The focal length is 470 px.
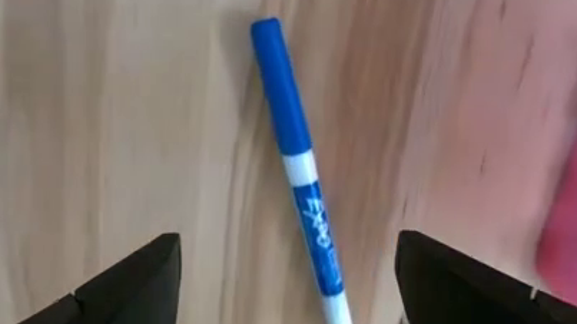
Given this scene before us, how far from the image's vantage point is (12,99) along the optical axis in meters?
0.16

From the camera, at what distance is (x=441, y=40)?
6.63 inches

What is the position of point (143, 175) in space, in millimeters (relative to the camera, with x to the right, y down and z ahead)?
(-54, 5, 171)

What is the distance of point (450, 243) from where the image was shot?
0.19m

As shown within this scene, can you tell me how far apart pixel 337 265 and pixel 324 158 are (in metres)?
0.04

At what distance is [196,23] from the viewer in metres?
0.16

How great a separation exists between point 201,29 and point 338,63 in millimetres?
50

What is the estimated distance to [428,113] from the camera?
0.575 ft

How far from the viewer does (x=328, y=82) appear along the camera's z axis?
0.552ft

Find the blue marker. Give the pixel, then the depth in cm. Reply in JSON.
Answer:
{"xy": [301, 182], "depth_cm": 16.8}

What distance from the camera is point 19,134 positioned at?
16.1 centimetres

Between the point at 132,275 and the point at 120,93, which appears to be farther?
the point at 120,93

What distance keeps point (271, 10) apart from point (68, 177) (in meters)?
0.10

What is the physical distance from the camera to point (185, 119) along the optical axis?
167mm

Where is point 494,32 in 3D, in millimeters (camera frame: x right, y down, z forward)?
(72, -45, 170)

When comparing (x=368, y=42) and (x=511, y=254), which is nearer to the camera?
(x=368, y=42)

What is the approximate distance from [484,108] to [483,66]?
15 millimetres

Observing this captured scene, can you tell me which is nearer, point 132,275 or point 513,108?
point 132,275
